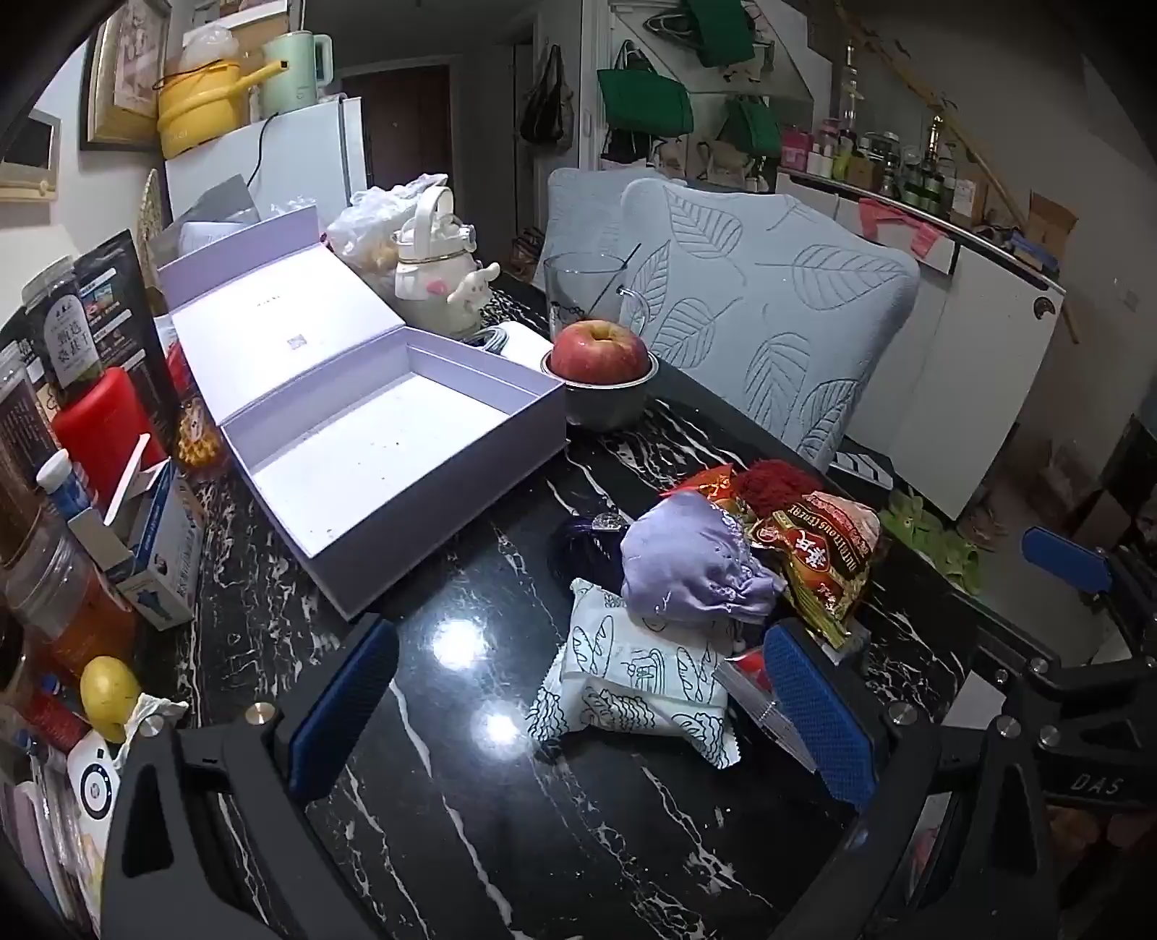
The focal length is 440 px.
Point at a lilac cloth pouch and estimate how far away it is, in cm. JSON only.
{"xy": [688, 566], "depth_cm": 17.7}
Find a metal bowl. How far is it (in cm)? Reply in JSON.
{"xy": [592, 406], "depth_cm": 34.5}
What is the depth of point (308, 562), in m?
0.209
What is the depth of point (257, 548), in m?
0.276
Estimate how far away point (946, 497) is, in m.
1.207
